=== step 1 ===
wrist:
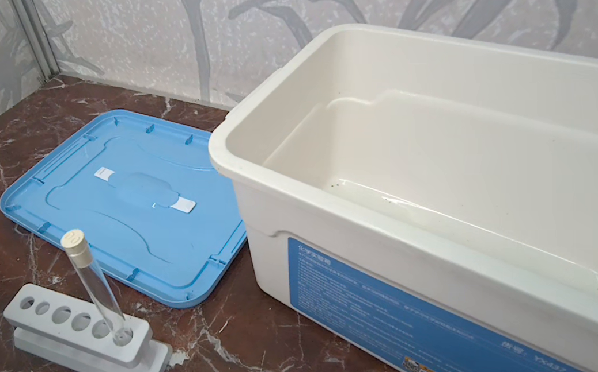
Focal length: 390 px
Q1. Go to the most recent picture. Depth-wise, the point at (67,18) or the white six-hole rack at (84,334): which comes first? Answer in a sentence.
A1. In the depth comparison of the point at (67,18) and the white six-hole rack at (84,334), the closer one is the white six-hole rack at (84,334).

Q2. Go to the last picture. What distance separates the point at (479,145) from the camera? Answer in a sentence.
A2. The camera depth at the point at (479,145) is 42.0 cm.

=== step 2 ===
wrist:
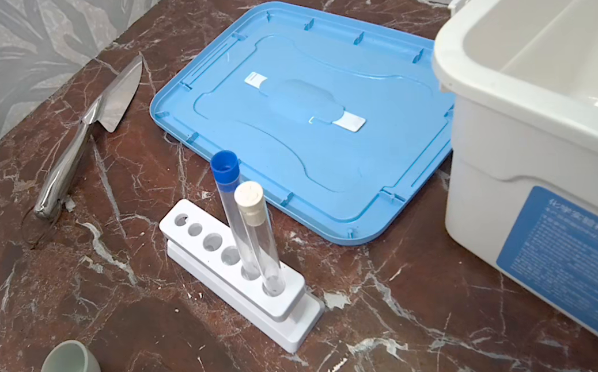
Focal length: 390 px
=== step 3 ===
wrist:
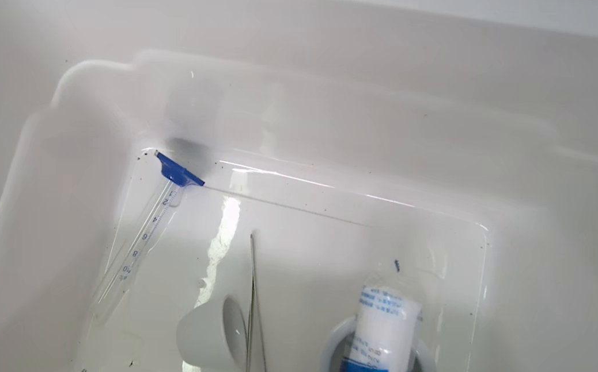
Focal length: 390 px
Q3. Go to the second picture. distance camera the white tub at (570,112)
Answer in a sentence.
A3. Relative to the camera, the white tub at (570,112) sits at a depth of 19.4 cm.

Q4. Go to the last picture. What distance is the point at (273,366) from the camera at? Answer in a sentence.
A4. Seen from the camera, the point at (273,366) lies at a depth of 27.4 cm.

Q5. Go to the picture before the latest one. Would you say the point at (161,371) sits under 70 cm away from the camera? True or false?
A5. True.

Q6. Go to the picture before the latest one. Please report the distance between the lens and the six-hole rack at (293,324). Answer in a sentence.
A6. Along the camera's viewing axis, the six-hole rack at (293,324) is 31.1 cm out.

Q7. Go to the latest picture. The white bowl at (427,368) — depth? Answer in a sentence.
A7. The z-distance from the camera to the white bowl at (427,368) is 24.7 cm.

